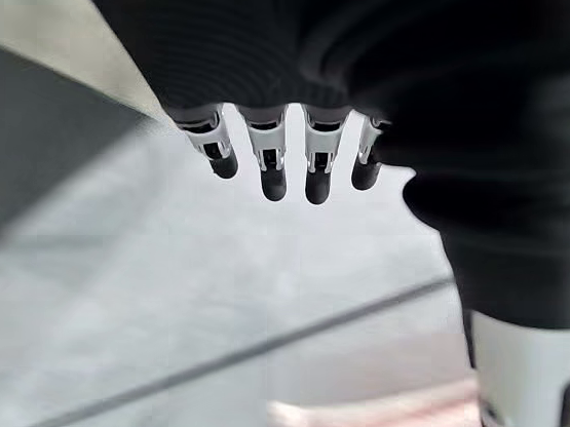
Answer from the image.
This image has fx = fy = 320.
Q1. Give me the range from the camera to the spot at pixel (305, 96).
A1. Close to 3.3 inches.

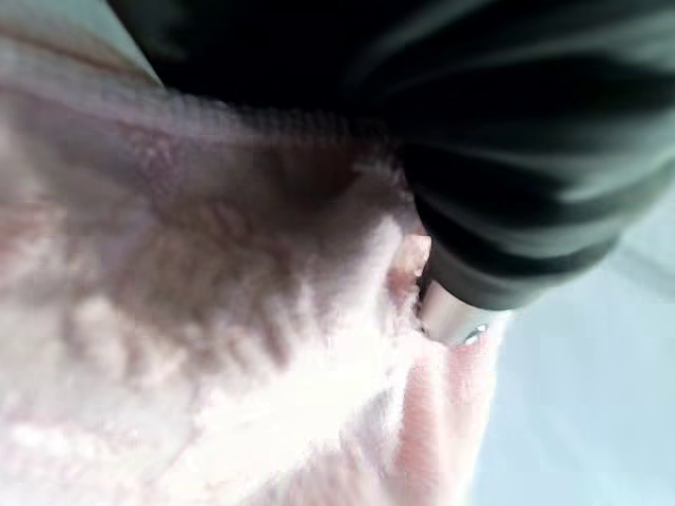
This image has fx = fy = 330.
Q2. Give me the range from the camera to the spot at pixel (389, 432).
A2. Close to 5.1 inches.

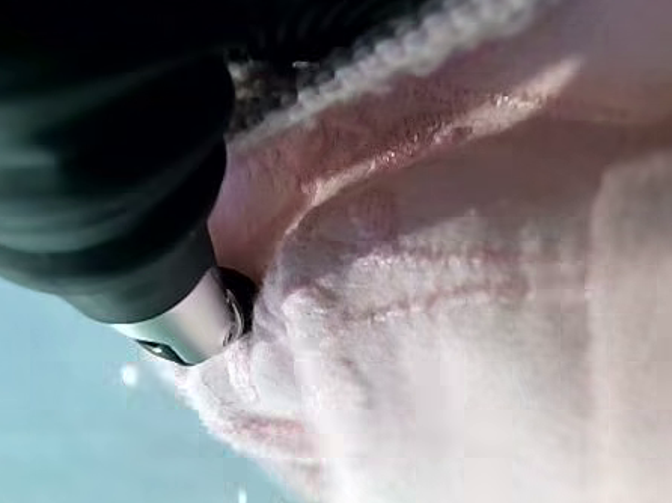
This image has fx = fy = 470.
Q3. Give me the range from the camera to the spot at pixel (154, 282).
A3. Close to 3.6 inches.

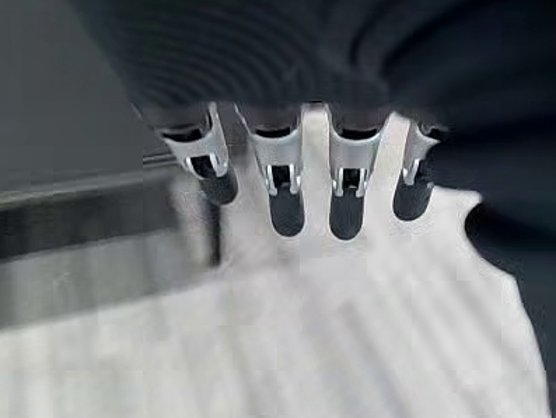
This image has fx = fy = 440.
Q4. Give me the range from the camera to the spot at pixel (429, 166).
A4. Close to 2.9 inches.

